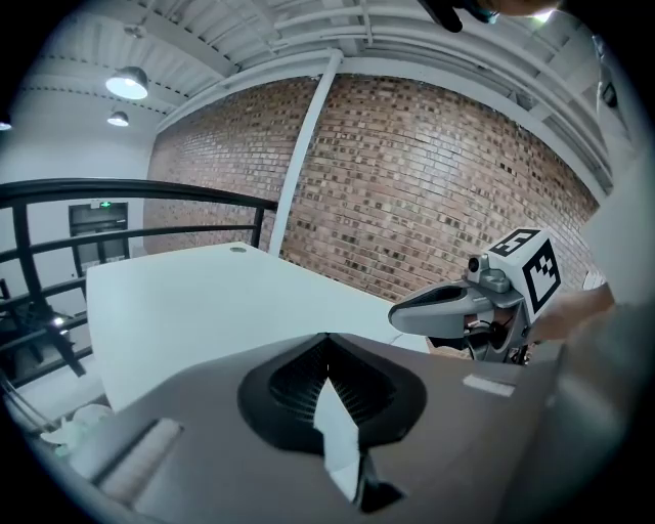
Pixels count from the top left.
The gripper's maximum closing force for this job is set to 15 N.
**Question:** camera to the spot at (236,126) distance pls
Answer in cm. Tell me briefly.
**Answer:** 134 cm or so.

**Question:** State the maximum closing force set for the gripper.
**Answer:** 15 N

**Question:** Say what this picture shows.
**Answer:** A wide-angle view from a gripper shows a white tabletop, a second gripper-like device with black-and-white markers, and a brick wall behind them.

**Question:** What's the depth to the brick wall located at (430,175) (cm)? Tell me briefly.
**Answer:** 91 cm or so.

**Question:** In terms of distance to the camera, which is greater: the spot at (390,202) or the spot at (284,312)? Tell me briefly.
**Answer:** The spot at (390,202), I'd say.

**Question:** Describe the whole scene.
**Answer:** A white table stands beside a black metal railing in an indoor space with a brick wall and a white ceiling with exposed beams and pipes. On the right is a grey device carrying a white block with black-and-white square markers. The grey and black parts of the camera's own gripper fill the bottom of the view.

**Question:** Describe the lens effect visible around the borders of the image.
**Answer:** Fisheye distortion with dark, rounded corners

**Question:** How much is the distance from the spot at (251,133) to the brick wall located at (430,175) (cm)? Tell me briefly.
**Answer:** Roughly 178 cm.

